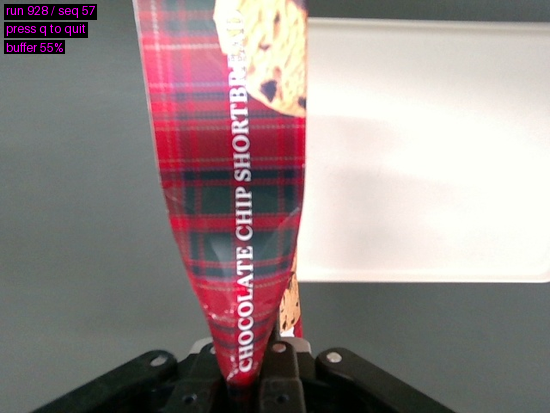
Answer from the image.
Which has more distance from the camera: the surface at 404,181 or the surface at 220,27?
the surface at 404,181

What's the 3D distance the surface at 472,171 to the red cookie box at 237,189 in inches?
14.7 inches

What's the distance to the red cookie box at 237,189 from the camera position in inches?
3.1 inches

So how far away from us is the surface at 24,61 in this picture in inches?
13.4 inches

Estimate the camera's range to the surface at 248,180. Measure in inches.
3.1 inches

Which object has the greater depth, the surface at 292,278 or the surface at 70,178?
the surface at 70,178

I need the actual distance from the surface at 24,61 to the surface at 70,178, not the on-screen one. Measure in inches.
4.9 inches

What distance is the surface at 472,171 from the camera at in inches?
14.7 inches

